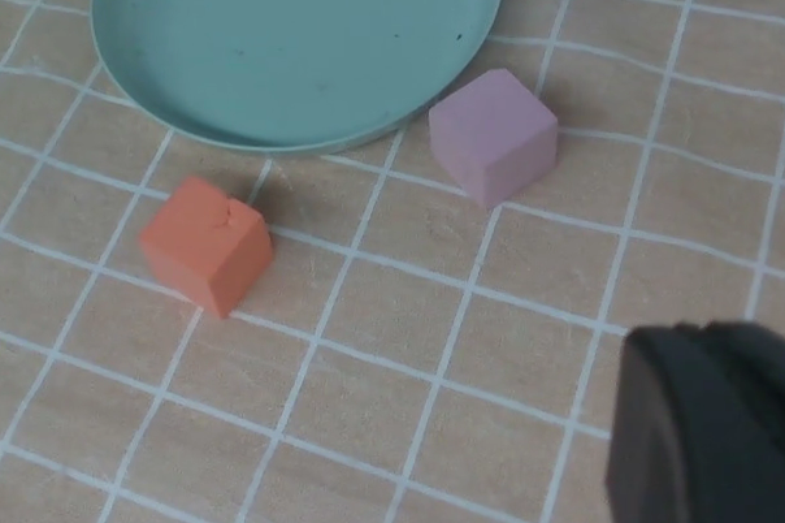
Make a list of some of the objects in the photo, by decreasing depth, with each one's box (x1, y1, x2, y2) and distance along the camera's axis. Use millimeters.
- purple cube: [429, 69, 558, 209], 449 mm
- orange cube: [139, 177, 273, 319], 445 mm

